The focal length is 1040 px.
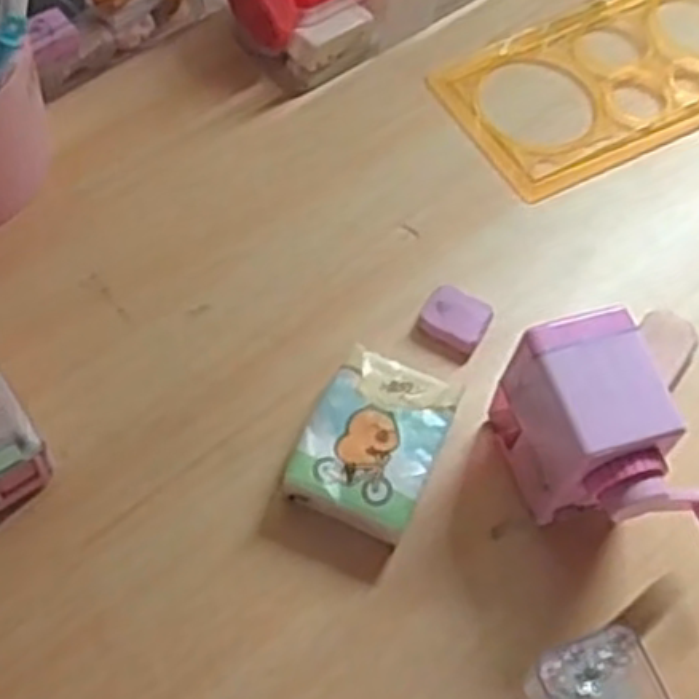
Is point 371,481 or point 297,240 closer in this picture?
point 371,481

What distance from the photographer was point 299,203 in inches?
20.71

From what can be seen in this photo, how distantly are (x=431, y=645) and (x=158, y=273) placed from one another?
0.213m

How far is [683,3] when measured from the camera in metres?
0.615

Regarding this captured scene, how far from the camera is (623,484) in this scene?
0.393 m

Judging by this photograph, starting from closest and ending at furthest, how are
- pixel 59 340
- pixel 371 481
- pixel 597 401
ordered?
pixel 597 401, pixel 371 481, pixel 59 340

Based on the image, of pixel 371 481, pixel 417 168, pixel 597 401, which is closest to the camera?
pixel 597 401

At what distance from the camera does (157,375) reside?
473 millimetres

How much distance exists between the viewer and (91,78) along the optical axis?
556 mm

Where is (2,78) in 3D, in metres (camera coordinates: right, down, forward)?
(-0.154, -0.120, 0.448)

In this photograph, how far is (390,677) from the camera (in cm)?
41.5

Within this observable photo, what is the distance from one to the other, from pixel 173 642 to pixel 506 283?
0.756 feet

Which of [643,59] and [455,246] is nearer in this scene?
[455,246]

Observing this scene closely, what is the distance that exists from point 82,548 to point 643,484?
0.226m

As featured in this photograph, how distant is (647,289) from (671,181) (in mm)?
77

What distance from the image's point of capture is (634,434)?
1.274ft

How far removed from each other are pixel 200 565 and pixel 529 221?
0.786ft

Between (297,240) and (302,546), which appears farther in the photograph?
(297,240)

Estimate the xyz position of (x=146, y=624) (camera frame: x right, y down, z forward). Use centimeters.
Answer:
(-8.2, 11.1, 41.8)

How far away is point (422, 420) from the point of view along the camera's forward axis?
1.470ft

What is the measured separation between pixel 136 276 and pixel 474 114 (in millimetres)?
207

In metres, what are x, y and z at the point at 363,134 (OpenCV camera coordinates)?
(0.007, -0.114, 0.548)

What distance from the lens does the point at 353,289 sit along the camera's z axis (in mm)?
506
